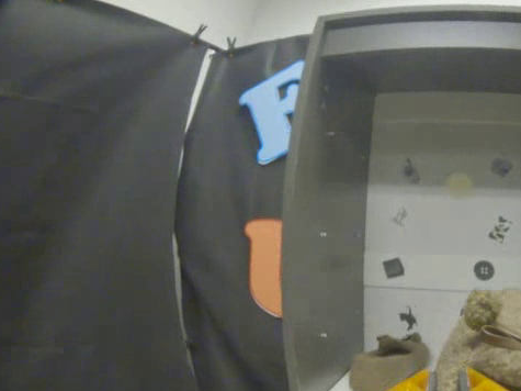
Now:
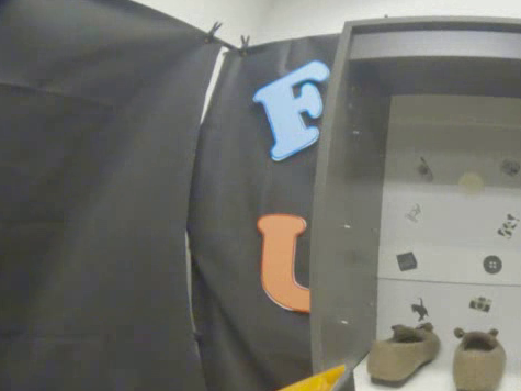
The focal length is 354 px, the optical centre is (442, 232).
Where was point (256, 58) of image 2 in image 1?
[242, 60]
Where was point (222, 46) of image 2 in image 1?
[208, 49]
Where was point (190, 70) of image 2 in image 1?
[175, 74]
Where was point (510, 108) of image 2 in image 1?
[501, 103]
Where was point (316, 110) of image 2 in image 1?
[302, 111]
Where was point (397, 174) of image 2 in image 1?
[382, 176]
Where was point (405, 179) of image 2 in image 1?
[390, 181]
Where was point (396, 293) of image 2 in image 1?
[383, 302]
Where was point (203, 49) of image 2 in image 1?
[189, 53]
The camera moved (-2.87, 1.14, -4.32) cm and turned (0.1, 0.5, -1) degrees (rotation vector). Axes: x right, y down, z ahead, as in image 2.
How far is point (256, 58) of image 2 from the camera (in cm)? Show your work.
Same point in image 1: (242, 60)
Lens distortion: too large to triangulate
Depth by eye ≈ 100.0 cm
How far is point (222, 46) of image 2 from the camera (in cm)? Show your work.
Same point in image 1: (208, 49)
Lens distortion: too large to triangulate
Depth by eye ≈ 94.0 cm
